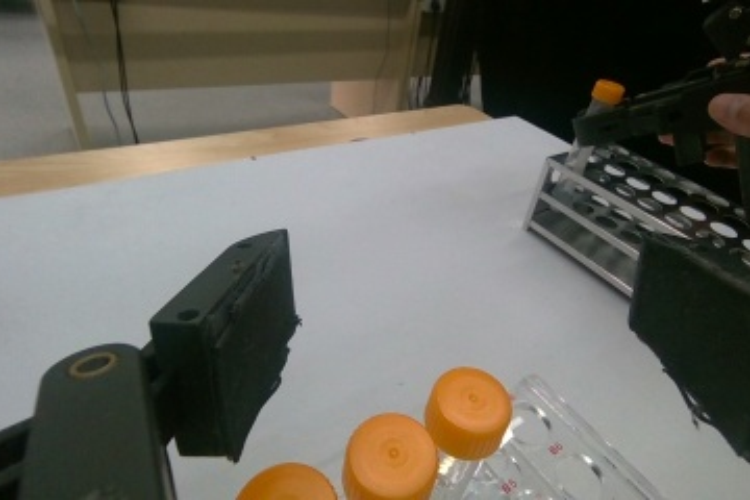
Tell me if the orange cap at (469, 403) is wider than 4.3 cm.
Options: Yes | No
No
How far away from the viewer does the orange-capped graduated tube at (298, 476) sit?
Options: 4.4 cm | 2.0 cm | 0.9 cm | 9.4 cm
9.4 cm
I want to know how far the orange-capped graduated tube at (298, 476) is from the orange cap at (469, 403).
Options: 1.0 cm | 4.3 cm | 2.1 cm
4.3 cm
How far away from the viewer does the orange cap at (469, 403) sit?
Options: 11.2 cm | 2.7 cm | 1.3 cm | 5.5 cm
11.2 cm
